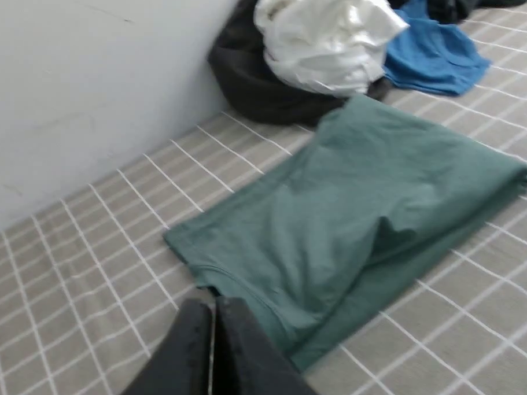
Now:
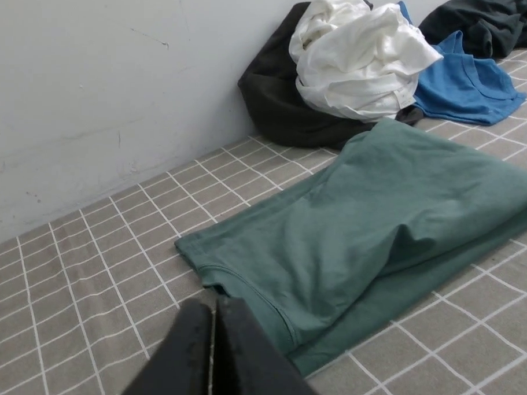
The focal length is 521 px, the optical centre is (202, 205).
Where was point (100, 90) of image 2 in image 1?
[70, 79]
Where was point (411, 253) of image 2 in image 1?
[393, 243]
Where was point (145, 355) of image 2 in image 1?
[147, 356]
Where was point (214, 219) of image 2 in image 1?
[199, 207]
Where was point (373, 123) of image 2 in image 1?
[344, 98]
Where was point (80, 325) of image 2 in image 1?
[80, 326]
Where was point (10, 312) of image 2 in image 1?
[8, 314]
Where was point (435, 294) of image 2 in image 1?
[419, 282]
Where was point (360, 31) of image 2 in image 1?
[326, 2]
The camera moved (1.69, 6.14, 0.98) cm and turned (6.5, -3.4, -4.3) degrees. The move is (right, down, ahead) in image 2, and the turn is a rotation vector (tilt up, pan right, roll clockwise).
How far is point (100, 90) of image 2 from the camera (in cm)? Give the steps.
Same point in image 1: (70, 79)
Lens distortion: small
Without the rotation = (70, 79) rotated by (-6.5, 3.4, 4.3) degrees = (112, 133)
Parallax in y = 133 - 90 = 43 px
Pixels from centre = 133 - 205 = -72 px
Depth = (focal length · move down - pixels from centre · move ahead) / parallax = (521 · 6.14 - (-72) · 0.98) / 43 = (3198.94 - (-70.56)) / 43 = 3269.5 / 43 = 76.0 cm
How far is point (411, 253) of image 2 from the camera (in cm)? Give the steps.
Same point in image 1: (393, 243)
Lens distortion: small
Without the rotation = (393, 243) rotated by (-6.5, 3.4, 4.3) degrees = (427, 321)
Parallax in y = 321 - 253 = 68 px
Pixels from centre = 321 - 205 = 116 px
Depth = (focal length · move down - pixels from centre · move ahead) / parallax = (521 · 6.14 - 116 · 0.98) / 68 = (3198.94 - 113.68) / 68 = 3085.26 / 68 = 45.4 cm
